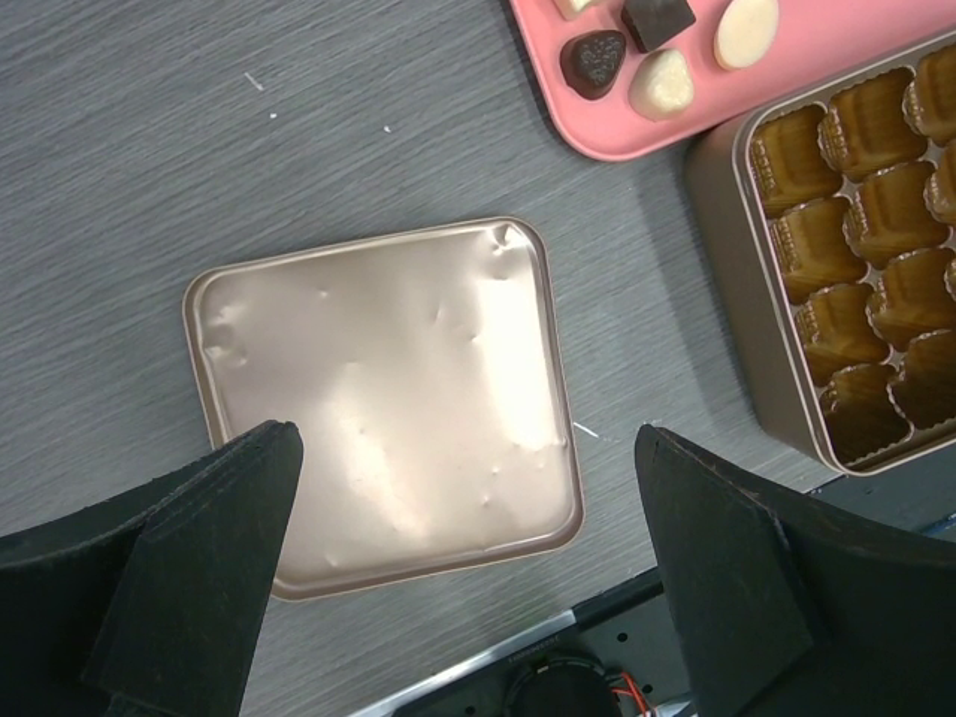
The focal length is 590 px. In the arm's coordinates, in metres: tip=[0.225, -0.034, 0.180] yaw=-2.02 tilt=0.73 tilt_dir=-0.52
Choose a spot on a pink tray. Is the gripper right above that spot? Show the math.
Pink tray: at (828, 36)
Where the gripper would land: (450, 351)
Offset right in the image ≈ 0.194 m
Offset up in the image ≈ 0.161 m
Image right, in the arm's axes = (cos(yaw), sin(yaw)) = (cos(-2.02), sin(-2.02)) = (-0.434, -0.901)
Image up, in the arm's axes = (-sin(yaw), cos(yaw)) = (0.901, -0.434)
Move = offset right · image right + offset up · image up = 0.194 · (-0.434, -0.901) + 0.161 · (0.901, -0.434) = (0.061, -0.245) m
Goal = tip + move = (0.225, -0.034) + (0.061, -0.245) = (0.286, -0.279) m
Length of the move = √(0.061² + (-0.245)²) = 0.252 m
Lined up (within 0.02 m)? 0.252 ≥ 0.02, so no
